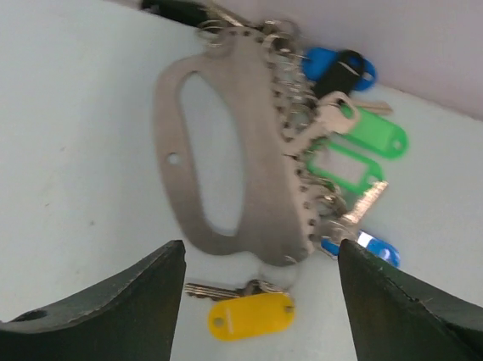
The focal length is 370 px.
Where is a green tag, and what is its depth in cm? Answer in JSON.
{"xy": [375, 135], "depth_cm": 22.3}
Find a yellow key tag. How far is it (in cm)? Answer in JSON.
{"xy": [253, 315], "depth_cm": 20.2}
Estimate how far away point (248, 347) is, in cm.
20.4
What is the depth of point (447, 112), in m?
0.24
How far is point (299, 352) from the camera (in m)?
0.21
